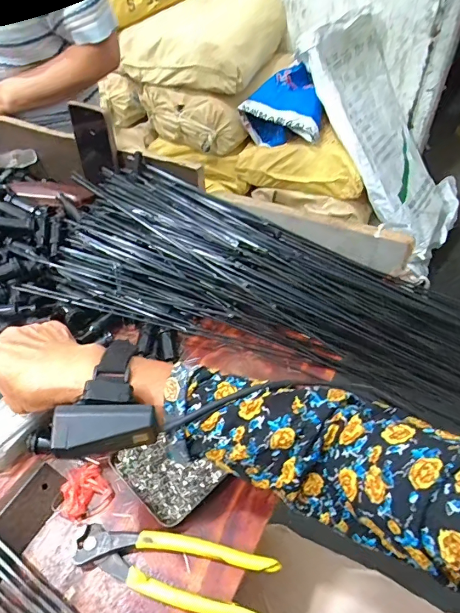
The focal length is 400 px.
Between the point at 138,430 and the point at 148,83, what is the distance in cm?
138.4

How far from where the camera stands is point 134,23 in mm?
1374

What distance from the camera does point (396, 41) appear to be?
1.313 metres

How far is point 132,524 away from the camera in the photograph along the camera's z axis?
0.350m

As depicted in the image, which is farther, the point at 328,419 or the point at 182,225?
the point at 182,225

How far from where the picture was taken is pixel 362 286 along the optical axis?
18.78 inches

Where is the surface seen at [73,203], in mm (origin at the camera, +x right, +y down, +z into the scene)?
(-232, -153, 603)

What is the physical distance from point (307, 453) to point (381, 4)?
149.5 cm

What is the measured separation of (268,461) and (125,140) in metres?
1.535

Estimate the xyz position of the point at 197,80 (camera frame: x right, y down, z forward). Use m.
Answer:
(-0.101, -0.698, 1.280)

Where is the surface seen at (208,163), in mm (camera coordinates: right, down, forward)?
(-76, -509, 1458)

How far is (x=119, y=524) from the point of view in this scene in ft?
1.144

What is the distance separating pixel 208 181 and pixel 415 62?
0.767 meters

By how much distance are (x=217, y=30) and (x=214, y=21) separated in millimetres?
68

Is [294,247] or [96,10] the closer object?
[294,247]

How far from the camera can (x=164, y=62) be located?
4.308 ft

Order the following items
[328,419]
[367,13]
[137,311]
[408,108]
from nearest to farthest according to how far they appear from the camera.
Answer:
1. [328,419]
2. [137,311]
3. [367,13]
4. [408,108]

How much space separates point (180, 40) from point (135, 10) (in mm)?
192

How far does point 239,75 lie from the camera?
1221mm

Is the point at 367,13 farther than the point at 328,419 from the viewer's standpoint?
Yes

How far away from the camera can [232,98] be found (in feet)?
4.213

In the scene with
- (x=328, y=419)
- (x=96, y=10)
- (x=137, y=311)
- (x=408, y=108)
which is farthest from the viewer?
(x=408, y=108)

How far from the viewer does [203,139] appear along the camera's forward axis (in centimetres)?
138.5
